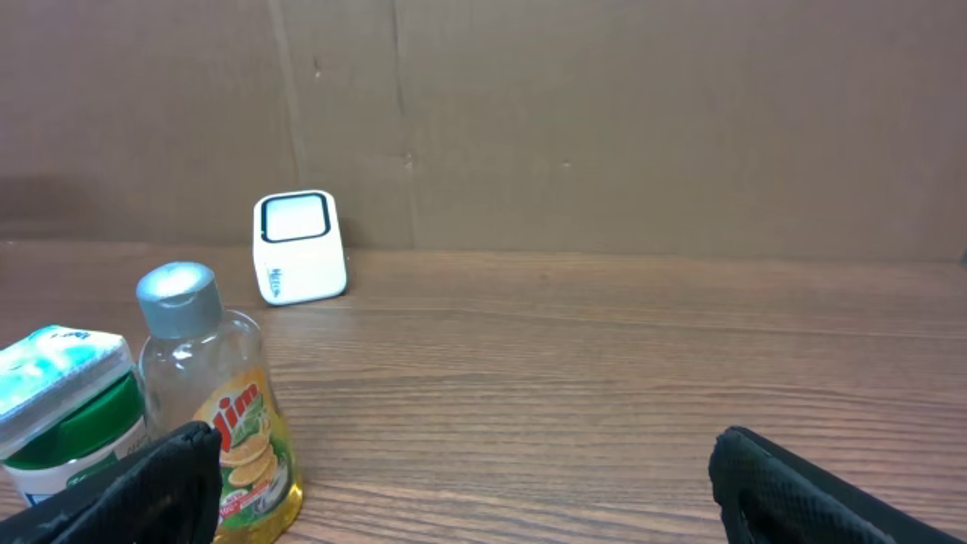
Operator: Is the bottle @ (203,370) on the left or right of the gripper as seen in the photo?
A) right
B) left
Robot: B
Operator: Please estimate how far the bottle @ (203,370) lies ahead of the gripper tips along its pointing axis.
A) 190mm
B) 114mm
Robot: B
